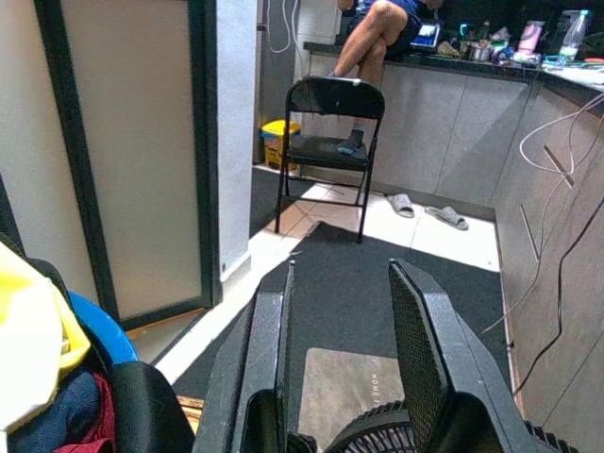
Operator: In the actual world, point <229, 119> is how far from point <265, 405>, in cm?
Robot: Around 105 cm, point to point.
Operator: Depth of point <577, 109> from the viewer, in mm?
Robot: Roughly 1095 mm.
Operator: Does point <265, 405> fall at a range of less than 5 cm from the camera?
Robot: no
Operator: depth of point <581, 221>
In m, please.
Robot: Looks like 0.88 m.
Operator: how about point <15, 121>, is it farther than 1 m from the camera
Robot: no
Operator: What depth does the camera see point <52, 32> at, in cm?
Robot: I'd say 71 cm.
